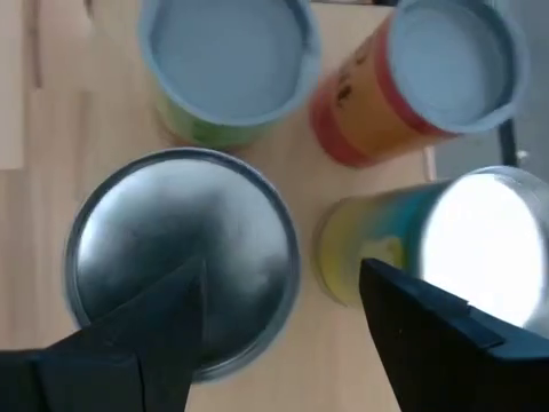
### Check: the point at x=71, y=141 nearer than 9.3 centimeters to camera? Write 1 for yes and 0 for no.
0

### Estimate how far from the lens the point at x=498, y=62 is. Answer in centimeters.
Roughly 17 centimeters

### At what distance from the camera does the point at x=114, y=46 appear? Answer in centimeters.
Roughly 22 centimeters

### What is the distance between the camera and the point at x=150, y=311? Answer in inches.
Roughly 3 inches

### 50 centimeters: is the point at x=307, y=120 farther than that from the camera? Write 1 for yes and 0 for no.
0

